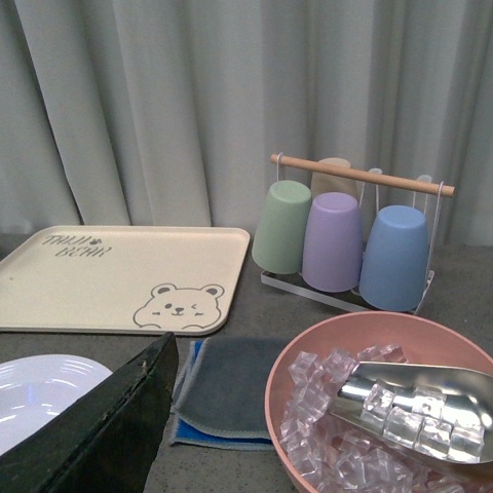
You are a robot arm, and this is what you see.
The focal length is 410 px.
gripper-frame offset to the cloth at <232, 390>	83 mm left, 272 mm down, 222 mm forward
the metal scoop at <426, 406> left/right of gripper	right
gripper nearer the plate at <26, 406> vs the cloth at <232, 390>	the cloth
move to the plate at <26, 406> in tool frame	291 mm left, 273 mm down, 201 mm forward
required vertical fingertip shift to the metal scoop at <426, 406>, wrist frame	197 mm down
